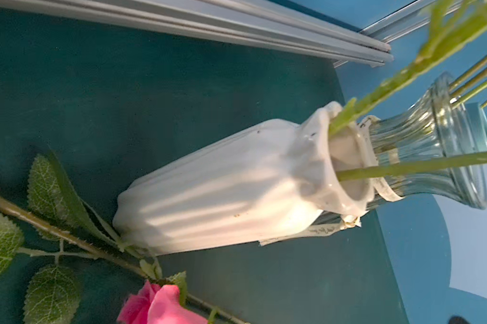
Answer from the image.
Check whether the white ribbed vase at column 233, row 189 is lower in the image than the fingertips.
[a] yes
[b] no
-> b
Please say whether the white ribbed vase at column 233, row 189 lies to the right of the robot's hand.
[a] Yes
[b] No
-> b
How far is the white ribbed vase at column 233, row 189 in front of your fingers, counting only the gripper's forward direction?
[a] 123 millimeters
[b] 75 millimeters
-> b
